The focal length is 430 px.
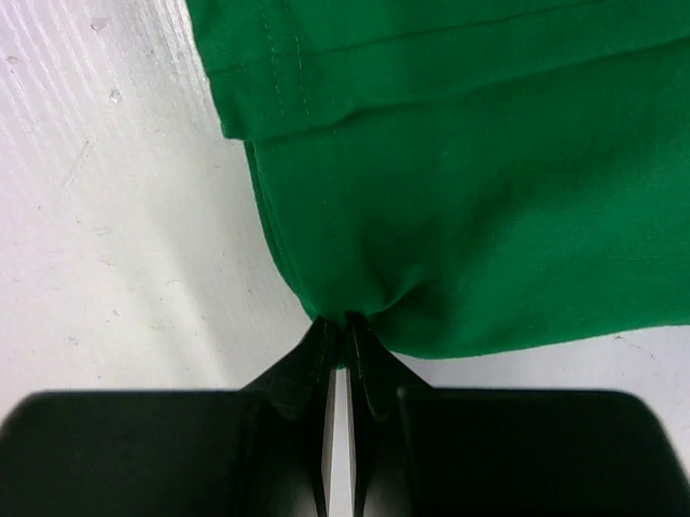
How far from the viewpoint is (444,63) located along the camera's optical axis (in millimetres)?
104

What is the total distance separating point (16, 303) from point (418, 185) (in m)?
0.145

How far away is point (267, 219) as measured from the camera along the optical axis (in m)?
0.127

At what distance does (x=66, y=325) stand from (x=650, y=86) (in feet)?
0.648

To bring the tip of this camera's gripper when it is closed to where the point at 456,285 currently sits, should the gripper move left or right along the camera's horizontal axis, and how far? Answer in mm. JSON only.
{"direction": "right", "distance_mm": 36}

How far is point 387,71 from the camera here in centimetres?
10.5

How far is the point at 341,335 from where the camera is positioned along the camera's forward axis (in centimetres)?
12.2

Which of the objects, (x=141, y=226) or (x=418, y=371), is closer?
(x=141, y=226)

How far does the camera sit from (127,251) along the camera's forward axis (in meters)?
0.138

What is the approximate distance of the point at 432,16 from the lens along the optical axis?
9.9 centimetres

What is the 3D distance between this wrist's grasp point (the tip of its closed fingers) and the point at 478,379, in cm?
6.1

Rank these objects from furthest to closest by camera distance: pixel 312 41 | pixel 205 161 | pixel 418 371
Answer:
pixel 418 371, pixel 205 161, pixel 312 41

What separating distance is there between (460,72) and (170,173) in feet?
0.280

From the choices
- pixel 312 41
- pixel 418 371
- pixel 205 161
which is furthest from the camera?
pixel 418 371

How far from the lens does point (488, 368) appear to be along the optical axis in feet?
0.529

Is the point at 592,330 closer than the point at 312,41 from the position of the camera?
No

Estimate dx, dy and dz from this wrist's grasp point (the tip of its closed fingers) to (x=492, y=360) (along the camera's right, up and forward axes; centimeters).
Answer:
(5.7, -1.8, 1.0)

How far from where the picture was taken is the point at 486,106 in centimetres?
11.0

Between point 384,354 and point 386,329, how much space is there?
0.043 meters

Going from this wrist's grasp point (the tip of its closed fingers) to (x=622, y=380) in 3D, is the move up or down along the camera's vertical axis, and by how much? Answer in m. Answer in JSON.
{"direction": "down", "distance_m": 0.028}

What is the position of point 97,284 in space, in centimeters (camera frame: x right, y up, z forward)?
(-8.4, -1.0, 14.5)

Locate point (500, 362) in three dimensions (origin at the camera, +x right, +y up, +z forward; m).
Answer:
(0.060, -0.040, 0.160)

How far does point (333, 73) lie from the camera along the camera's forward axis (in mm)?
105

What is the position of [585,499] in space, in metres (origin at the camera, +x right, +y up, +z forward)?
(0.016, -0.016, 0.028)

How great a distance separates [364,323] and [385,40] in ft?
0.245

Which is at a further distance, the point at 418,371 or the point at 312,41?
the point at 418,371
